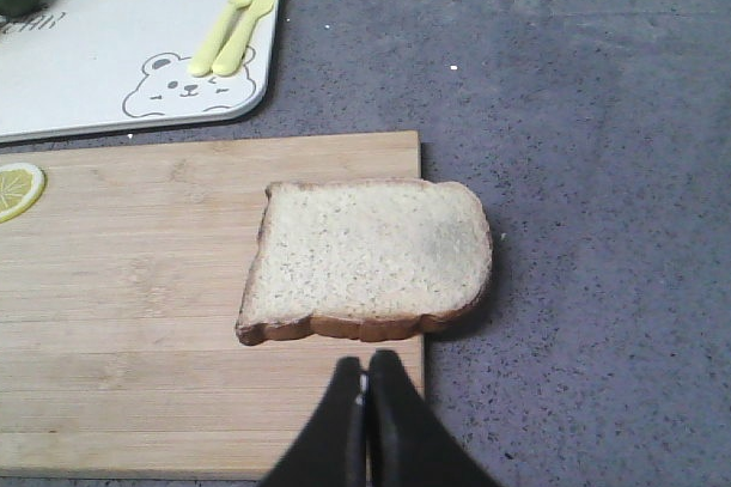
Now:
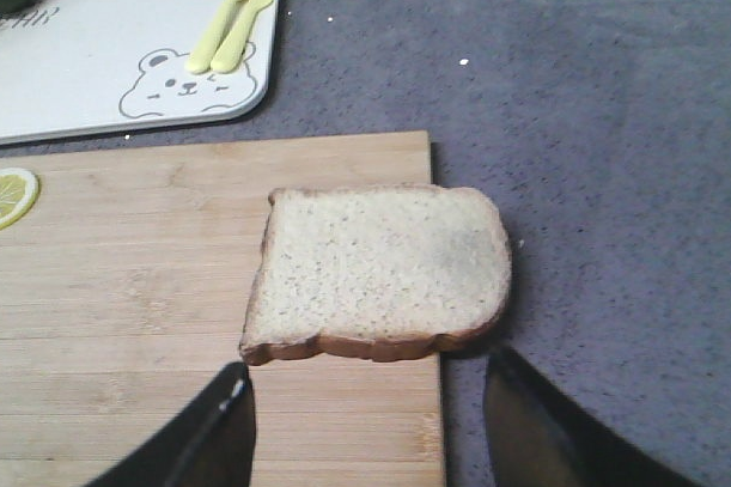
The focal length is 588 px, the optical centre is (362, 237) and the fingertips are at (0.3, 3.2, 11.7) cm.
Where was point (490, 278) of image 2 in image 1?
[472, 265]
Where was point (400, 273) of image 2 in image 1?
[388, 260]
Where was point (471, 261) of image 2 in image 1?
[455, 249]
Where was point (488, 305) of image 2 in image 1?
[470, 288]
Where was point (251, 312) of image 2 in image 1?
[248, 295]
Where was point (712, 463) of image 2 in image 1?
[672, 434]
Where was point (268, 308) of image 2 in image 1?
[264, 291]
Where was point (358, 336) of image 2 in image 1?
[348, 317]
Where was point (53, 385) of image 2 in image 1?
[56, 364]
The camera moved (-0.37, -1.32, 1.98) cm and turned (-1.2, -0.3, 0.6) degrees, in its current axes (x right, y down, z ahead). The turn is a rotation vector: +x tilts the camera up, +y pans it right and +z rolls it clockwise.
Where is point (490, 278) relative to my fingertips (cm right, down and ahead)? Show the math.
In image 1: (472, 265)
Lens distortion: small
Without the rotation = (472, 265) rotated by (1.2, 0.3, -0.6) degrees = (475, 252)
Disparity in y = 252 - 278 = -26 px
Pixels from centre = 252 - 237 = 15 px
Depth = (focal length * move down - pixels from centre * move ahead) / disparity = (588 * (-1.32) - 15 * 1.98) / (-26) = (-776.16 - 29.7) / (-26) = -805.86 / (-26) = 31.0 cm
Right of the camera = (x - centre x) * depth / focal length = (490 - 362) * 31.0 / 588 = 6.7 cm
Down from the camera = (y - centre y) * depth / focal length = (278 - 237) * 31.0 / 588 = 2.2 cm
Offset = (right, down, depth) - fingertips = (6.7, 2.2, 31.0) - (0.3, 3.2, 11.7) = (6.4, -1.0, 19.3) cm
Between the fingers? no
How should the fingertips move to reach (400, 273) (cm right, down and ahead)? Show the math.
In image 1: (388, 260)
Lens distortion: small
Without the rotation = (388, 260) rotated by (1.2, 0.3, -0.6) degrees = (391, 247)
Disparity in y = 247 - 273 = -26 px
Pixels from centre = 247 - 237 = 10 px
Depth = (focal length * move down - pixels from centre * move ahead) / disparity = (588 * (-1.32) - 10 * 1.98) / (-26) = (-776.16 - 19.8) / (-26) = -795.96 / (-26) = 30.6 cm
Right of the camera = (x - centre x) * depth / focal length = (400 - 362) * 30.6 / 588 = 2.0 cm
Down from the camera = (y - centre y) * depth / focal length = (273 - 237) * 30.6 / 588 = 1.9 cm
Offset = (right, down, depth) - fingertips = (2.0, 1.9, 30.6) - (0.3, 3.2, 11.7) = (1.7, -1.3, 18.9) cm
Between the fingers? no
